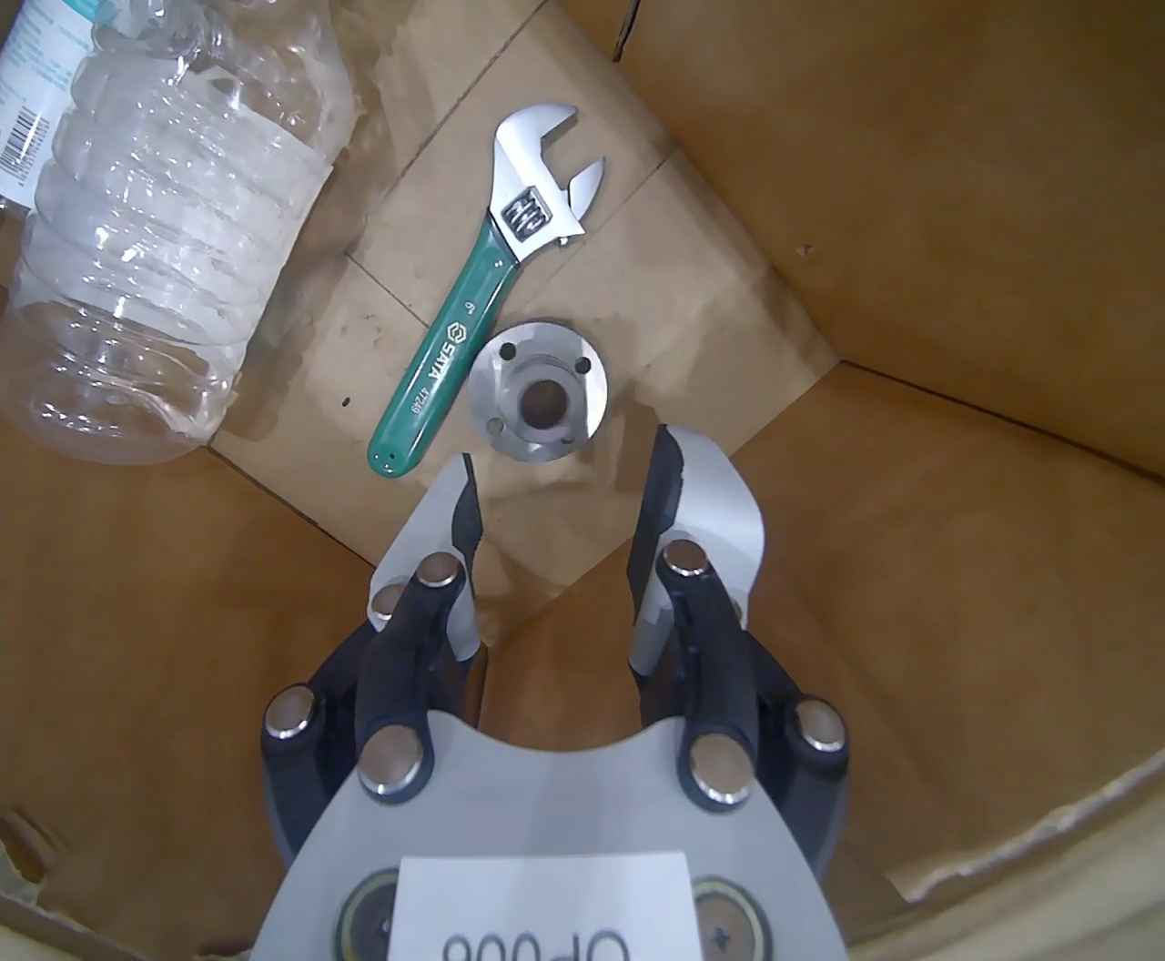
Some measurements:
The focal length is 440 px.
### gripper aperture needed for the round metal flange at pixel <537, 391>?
I'd estimate 0.056 m.

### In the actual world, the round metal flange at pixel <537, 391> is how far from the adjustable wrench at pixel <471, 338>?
Estimated: 0.031 m.

